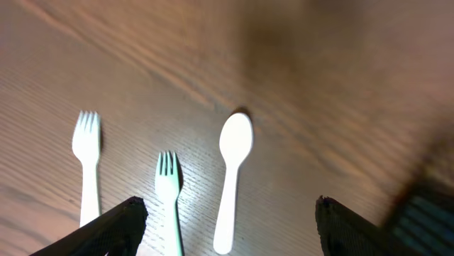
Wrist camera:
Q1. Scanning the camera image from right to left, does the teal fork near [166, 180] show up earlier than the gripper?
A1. No

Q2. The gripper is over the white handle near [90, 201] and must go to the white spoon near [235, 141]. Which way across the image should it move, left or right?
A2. Right

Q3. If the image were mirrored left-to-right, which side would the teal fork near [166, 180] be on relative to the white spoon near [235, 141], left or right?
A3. Right

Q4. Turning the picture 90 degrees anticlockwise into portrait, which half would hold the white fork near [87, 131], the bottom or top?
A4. Bottom

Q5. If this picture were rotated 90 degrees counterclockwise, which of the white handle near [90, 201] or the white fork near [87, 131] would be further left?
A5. The white fork

